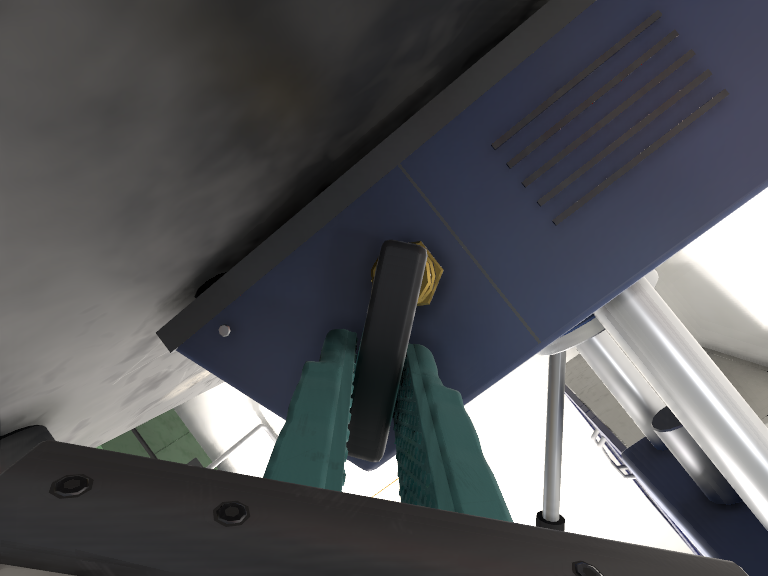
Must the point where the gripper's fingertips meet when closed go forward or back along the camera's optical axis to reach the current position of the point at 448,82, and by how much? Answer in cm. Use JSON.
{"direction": "forward", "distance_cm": 3.3}

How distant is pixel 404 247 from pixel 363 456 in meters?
0.07

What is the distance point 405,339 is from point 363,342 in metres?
0.01

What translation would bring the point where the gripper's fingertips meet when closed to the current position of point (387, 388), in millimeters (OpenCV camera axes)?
(5, 4, -26)

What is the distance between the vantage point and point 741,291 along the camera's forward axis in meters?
0.84

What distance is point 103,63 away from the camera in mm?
85

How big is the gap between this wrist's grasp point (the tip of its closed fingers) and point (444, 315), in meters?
0.04

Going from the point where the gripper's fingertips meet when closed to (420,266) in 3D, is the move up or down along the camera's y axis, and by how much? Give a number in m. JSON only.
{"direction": "up", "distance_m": 0.037}

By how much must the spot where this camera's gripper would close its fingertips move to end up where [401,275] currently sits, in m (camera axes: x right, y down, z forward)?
(0.010, -0.034, -0.028)

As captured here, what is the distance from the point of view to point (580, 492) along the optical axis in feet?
6.38

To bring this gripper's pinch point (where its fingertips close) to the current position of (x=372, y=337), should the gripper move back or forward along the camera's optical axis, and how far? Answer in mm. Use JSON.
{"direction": "back", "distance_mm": 26}

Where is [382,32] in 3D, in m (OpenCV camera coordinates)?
(0.000, -0.077, 0.140)

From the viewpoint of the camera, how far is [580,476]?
6.370 feet

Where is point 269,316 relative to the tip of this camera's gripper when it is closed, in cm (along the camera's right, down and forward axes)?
(-4.8, -1.7, 2.7)

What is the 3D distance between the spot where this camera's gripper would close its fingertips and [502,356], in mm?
56

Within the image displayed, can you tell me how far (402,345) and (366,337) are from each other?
0.041 ft

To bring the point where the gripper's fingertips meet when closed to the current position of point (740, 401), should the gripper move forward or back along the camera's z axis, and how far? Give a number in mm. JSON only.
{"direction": "forward", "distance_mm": 25}

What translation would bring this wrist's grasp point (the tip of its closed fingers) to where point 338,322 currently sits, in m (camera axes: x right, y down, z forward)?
(-0.016, -0.015, 0.023)

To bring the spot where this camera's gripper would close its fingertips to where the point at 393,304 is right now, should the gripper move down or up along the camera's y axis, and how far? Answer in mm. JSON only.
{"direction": "up", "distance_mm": 25}

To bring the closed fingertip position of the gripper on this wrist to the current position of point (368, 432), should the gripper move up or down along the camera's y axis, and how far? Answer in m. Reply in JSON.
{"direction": "down", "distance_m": 0.019}
